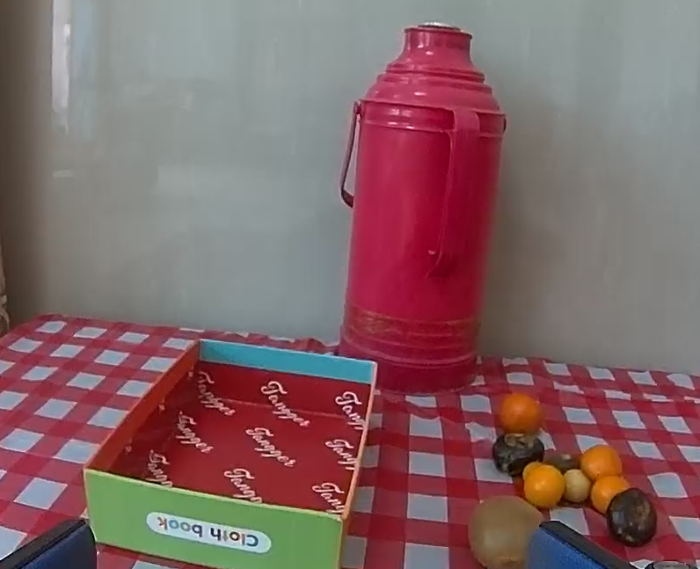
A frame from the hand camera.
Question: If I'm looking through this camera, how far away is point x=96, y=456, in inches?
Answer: Approx. 15.1 inches

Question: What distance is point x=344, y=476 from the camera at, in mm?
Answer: Approx. 493 millimeters

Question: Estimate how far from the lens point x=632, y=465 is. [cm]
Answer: Approx. 53.9 centimeters

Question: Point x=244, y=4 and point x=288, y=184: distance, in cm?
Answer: Approx. 22.3 centimeters

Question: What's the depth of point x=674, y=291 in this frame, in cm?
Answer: Approx. 75.5 centimeters

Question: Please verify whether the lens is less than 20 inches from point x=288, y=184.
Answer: Nope

